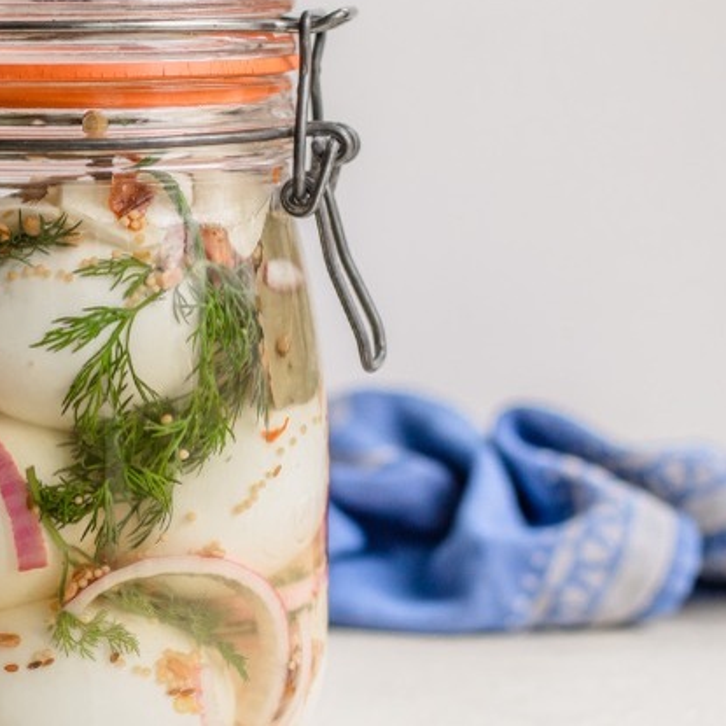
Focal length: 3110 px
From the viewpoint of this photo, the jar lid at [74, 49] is 67.8 centimetres away.
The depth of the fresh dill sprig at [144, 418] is 66.8 centimetres.
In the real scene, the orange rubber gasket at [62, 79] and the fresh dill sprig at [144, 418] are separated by 7.5 centimetres, point to point.
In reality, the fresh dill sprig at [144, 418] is 4.5 centimetres wide.
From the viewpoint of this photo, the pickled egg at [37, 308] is 66.3 centimetres away.
